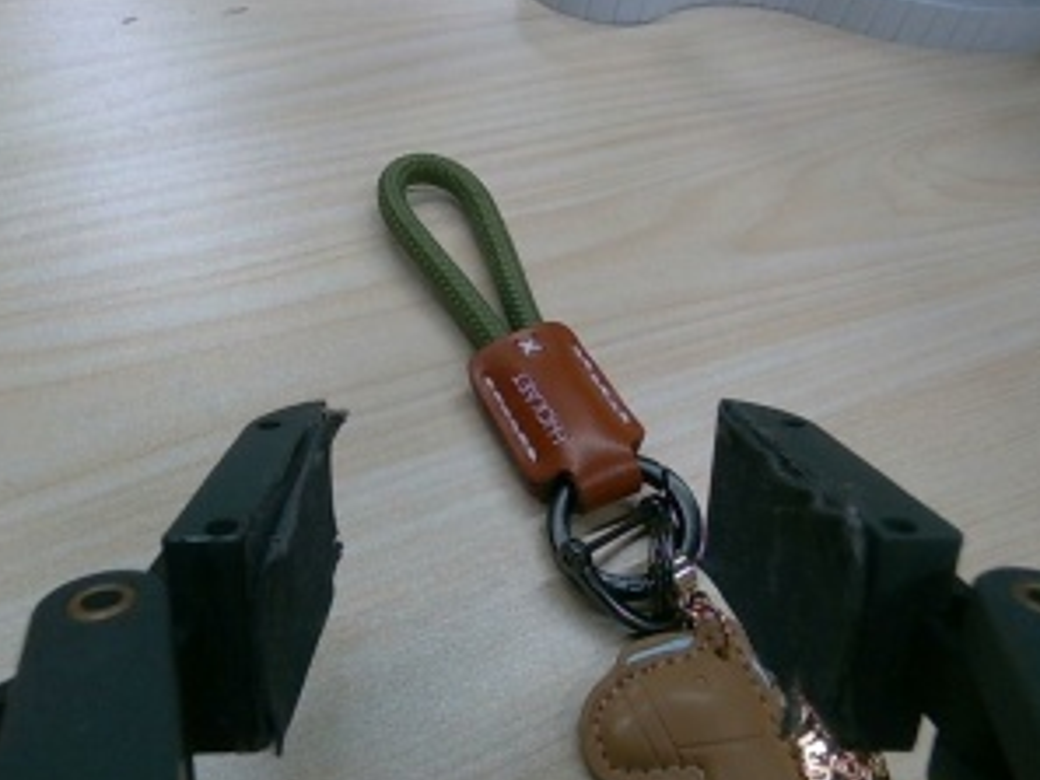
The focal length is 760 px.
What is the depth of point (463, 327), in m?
0.168
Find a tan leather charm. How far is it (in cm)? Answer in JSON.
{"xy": [569, 428], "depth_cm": 14.3}
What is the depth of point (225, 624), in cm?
6.8
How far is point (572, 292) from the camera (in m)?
0.183
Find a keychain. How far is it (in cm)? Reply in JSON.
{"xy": [695, 736], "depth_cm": 11.6}
